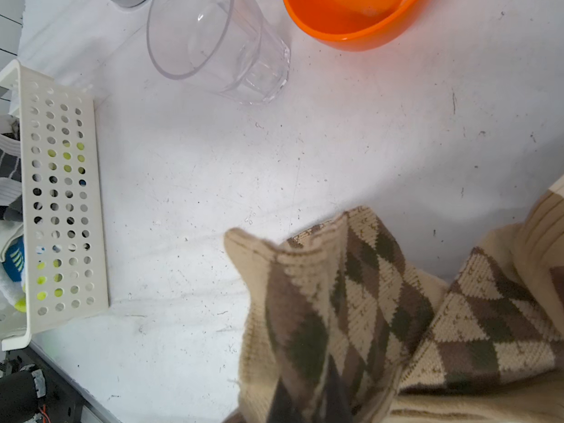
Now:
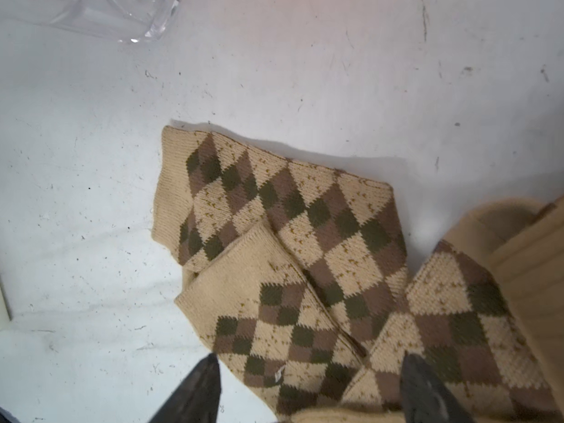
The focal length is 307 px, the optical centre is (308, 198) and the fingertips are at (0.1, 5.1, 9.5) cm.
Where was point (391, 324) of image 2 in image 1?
[450, 300]
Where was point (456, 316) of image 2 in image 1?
[493, 301]
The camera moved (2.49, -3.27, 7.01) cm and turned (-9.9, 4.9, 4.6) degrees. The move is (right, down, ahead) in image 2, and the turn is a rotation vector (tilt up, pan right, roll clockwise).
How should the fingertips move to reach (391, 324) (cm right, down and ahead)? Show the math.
Match in image 1: (450, 300)
Lens distortion: small
With the camera's turn undone = (450, 300) rotated by (9.9, -4.9, -4.6) degrees = (420, 232)
Disparity in y = 232 - 324 = -92 px
Pixels from centre = 232 - 198 = 34 px
Depth = (focal length * move down - pixels from centre * move ahead) / disparity = (307 * (-3.27) - 34 * 7.01) / (-92) = (-1003.89 - 238.34) / (-92) = -1242.23 / (-92) = 13.5 cm
Right of the camera ≈ 3.7 cm
Down from the camera ≈ 5.2 cm
Offset = (right, down, depth) - fingertips = (3.7, 5.2, 13.5) - (0.1, 5.1, 9.5) = (3.6, 0.1, 4.0) cm
Would closing now pinch that exact spot? no
